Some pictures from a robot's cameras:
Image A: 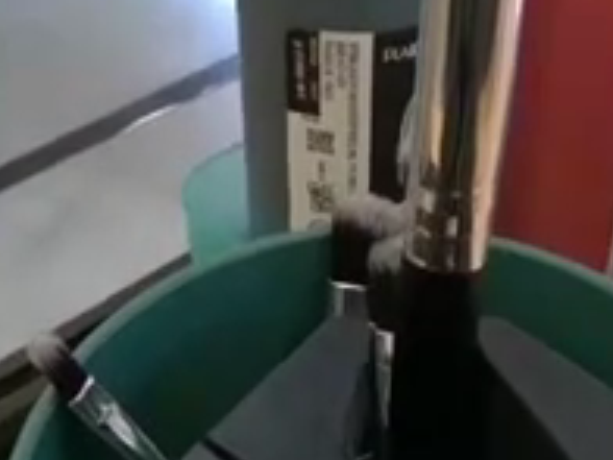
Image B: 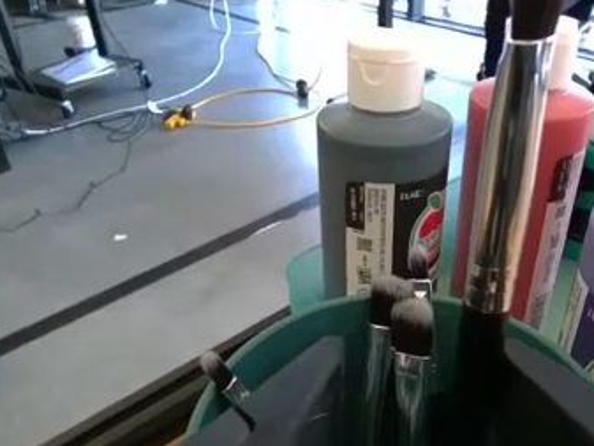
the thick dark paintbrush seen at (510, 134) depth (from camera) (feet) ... 0.3
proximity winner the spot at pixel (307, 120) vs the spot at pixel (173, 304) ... spot at pixel (173, 304)
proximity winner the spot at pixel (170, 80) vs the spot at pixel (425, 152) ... spot at pixel (425, 152)
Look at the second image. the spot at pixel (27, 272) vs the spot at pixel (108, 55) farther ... spot at pixel (108, 55)
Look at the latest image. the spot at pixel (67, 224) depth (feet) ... 6.7
